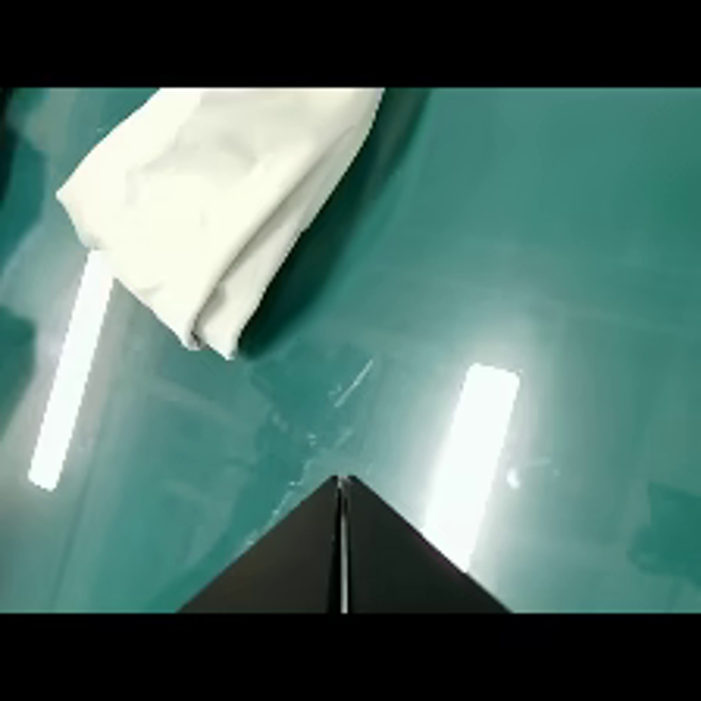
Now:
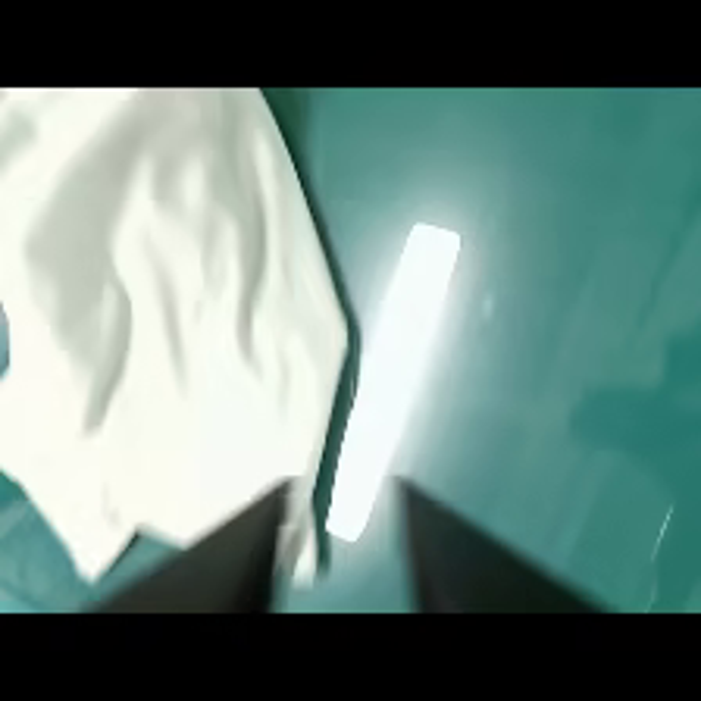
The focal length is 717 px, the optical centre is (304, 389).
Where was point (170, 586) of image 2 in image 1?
on the gripper
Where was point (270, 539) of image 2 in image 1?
on the gripper
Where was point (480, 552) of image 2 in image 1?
on the gripper
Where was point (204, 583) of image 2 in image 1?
on the gripper
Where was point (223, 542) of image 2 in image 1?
on the gripper
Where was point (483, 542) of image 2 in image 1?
on the gripper
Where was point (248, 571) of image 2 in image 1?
on the gripper
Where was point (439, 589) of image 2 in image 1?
on the gripper
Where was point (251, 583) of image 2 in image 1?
on the gripper
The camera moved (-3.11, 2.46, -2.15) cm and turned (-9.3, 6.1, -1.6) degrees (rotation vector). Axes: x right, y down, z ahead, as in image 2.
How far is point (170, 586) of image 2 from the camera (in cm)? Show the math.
In image 1: it moves with the camera, so can't triangulate
Estimated depth ≈ 10.9 cm
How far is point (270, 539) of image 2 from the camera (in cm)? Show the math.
In image 1: it moves with the camera, so can't triangulate
Estimated depth ≈ 12.9 cm
